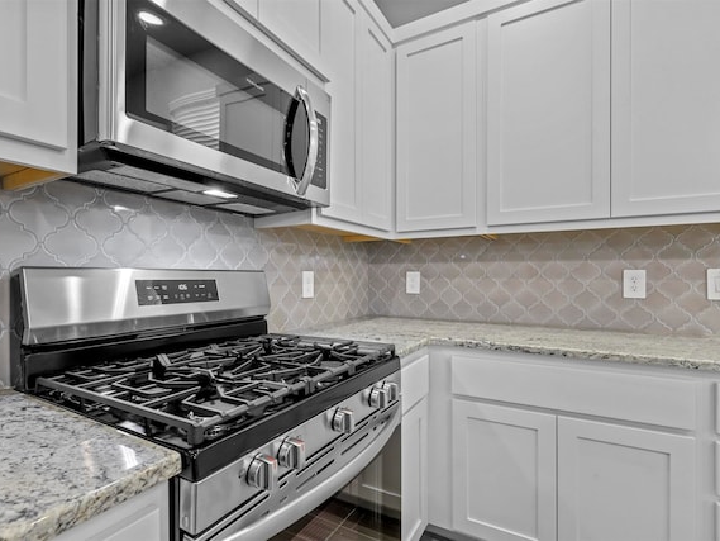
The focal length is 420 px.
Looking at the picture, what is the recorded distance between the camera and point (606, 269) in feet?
6.15

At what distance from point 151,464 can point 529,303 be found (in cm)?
184

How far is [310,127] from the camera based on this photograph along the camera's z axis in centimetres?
130

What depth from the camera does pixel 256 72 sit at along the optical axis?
3.80 ft

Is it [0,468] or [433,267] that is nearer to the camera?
[0,468]

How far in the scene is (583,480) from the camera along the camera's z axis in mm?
1388

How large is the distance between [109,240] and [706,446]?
182 centimetres

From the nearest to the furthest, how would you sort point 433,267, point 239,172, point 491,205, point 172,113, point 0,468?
point 0,468
point 172,113
point 239,172
point 491,205
point 433,267

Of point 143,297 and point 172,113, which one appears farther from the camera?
point 143,297

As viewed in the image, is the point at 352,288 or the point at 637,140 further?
the point at 352,288

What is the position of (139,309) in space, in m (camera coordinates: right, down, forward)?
(-0.62, 0.11, 1.17)

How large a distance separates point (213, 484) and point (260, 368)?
1.38ft

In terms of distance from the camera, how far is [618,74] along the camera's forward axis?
1.61 meters

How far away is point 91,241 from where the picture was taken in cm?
111

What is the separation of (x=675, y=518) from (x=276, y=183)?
61.9 inches

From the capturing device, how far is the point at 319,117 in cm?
147

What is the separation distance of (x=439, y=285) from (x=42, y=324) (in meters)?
1.75

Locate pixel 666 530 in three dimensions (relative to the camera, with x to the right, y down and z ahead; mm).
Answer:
(942, 798, 1290)

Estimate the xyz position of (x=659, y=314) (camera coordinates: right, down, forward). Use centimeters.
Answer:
(127, 19, 178)

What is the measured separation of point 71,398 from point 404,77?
1897 millimetres

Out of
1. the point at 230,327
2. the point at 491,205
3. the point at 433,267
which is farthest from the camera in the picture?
the point at 433,267

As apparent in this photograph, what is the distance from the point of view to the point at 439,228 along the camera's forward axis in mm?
1992

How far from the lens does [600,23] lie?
1.64 m
